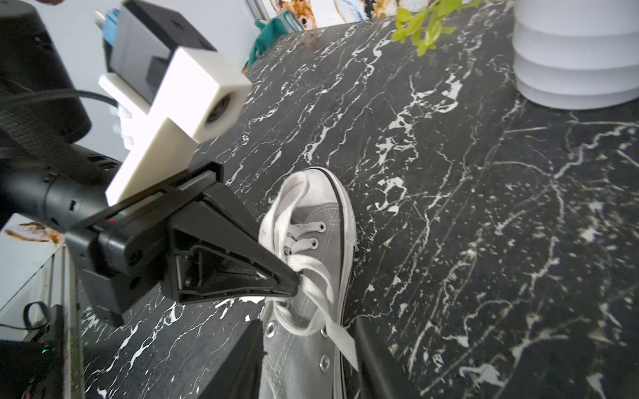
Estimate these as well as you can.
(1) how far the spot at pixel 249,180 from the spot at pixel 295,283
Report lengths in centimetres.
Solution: 23 centimetres or so.
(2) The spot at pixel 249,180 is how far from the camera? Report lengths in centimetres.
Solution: 34 centimetres from the camera.
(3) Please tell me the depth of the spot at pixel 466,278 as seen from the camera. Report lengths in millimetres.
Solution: Around 166 millimetres.
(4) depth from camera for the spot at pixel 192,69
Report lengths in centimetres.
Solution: Looks like 10 centimetres.
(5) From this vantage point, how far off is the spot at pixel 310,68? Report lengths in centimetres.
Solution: I'd say 45 centimetres.
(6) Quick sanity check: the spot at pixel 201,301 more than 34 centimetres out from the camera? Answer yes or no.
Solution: No
